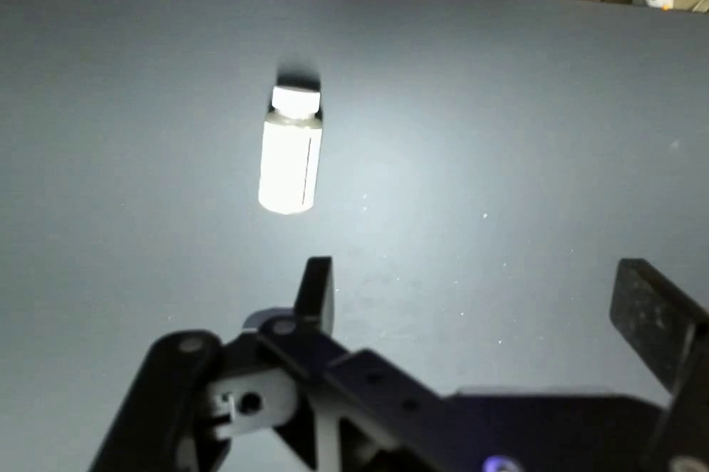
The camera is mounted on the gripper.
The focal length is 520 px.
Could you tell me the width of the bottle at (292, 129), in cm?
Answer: Approximately 5.0 cm.
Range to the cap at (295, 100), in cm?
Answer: Approximately 45.0 cm.
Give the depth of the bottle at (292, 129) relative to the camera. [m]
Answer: Approximately 0.450 m.
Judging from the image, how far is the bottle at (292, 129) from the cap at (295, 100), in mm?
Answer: Approximately 25 mm.
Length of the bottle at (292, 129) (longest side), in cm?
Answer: Approximately 11.3 cm.
